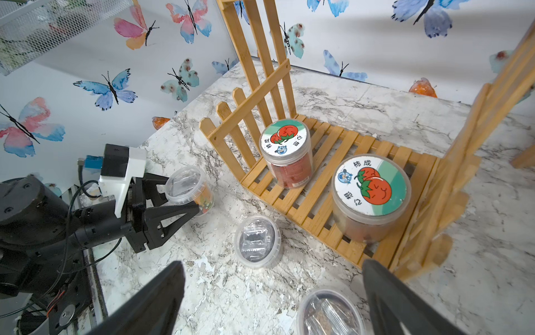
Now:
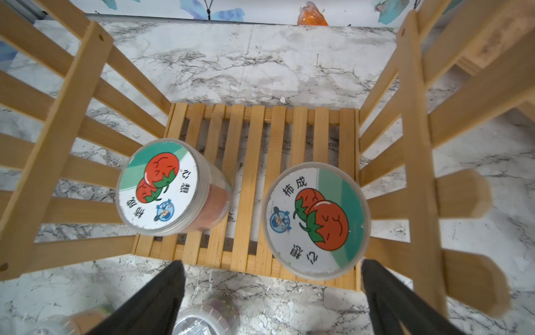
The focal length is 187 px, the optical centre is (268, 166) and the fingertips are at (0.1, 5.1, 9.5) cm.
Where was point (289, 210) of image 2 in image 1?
[353, 174]
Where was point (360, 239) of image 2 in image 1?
[396, 206]
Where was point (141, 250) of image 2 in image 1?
[245, 182]
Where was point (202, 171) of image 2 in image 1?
[308, 140]
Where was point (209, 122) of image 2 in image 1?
[315, 132]
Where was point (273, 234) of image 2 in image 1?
[337, 181]
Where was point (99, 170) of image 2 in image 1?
[254, 125]
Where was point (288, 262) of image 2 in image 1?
[341, 198]
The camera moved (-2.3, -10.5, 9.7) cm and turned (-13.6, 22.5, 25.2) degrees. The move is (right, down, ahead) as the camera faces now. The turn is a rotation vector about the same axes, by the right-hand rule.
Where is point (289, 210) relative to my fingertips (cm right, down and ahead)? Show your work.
In image 1: (353, 174)
Lens distortion: small
Corrected for the turn = (353, 174) rotated by (13.6, -22.5, -25.2) degrees = (264, 111)
Parallax in y = 111 - 210 = -99 px
Pixels from centre = 111 - 166 = -55 px
Depth = (focal length * move down - pixels from centre * move ahead) / parallax = (187 * (-10.5) - (-55) * 9.7) / (-99) = (-1963.5 - (-533.5)) / (-99) = -1430 / (-99) = 14.4 cm
Right of the camera ≈ 1.6 cm
Down from the camera ≈ 3.2 cm
From the fingertips = (right, down, depth) - fingertips = (1.6, 3.2, 14.4) - (0.1, 5.1, 9.5) = (1.5, -1.9, 4.9) cm
Between the fingers? no
